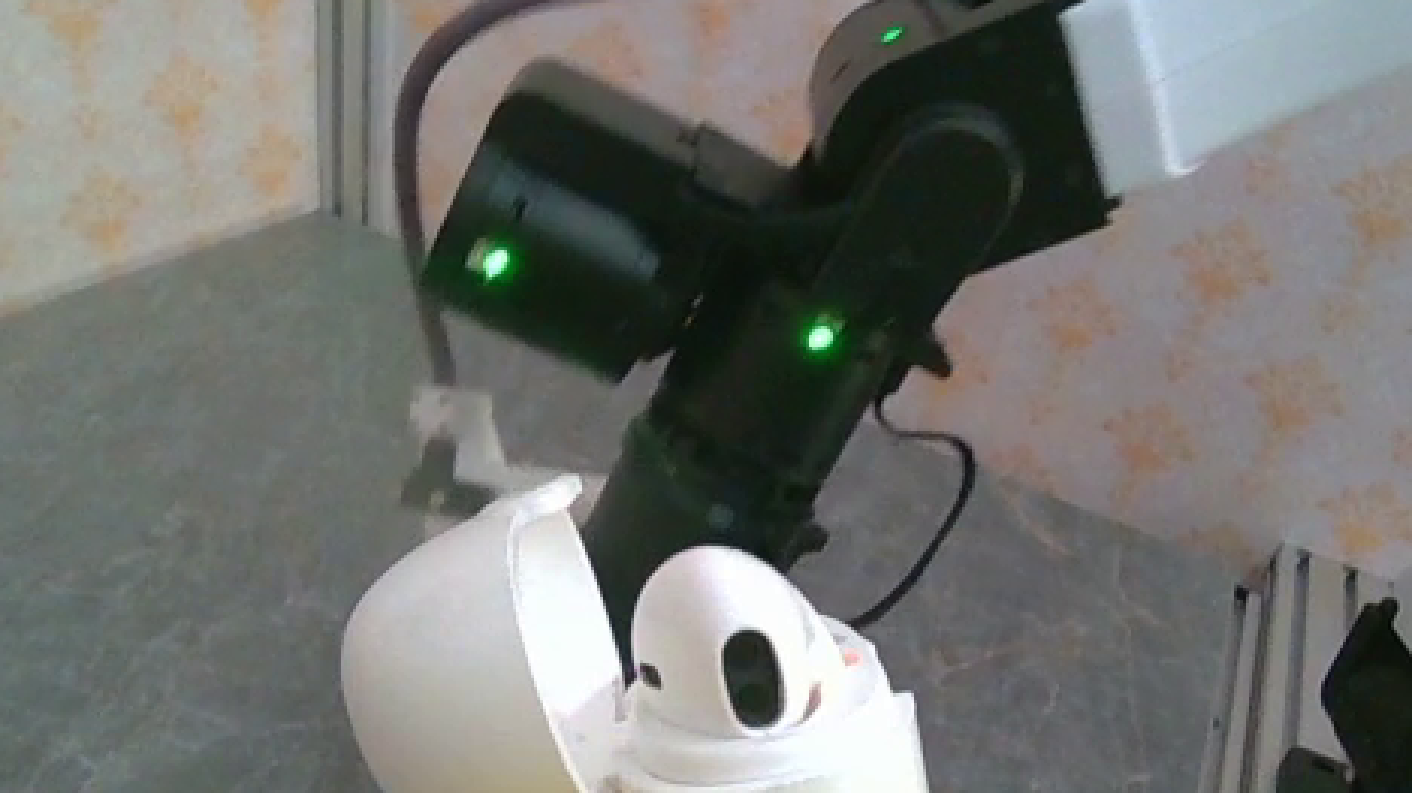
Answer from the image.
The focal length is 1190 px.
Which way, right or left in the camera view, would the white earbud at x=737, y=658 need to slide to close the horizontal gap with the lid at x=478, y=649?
left
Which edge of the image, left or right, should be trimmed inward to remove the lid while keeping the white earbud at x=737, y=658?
left
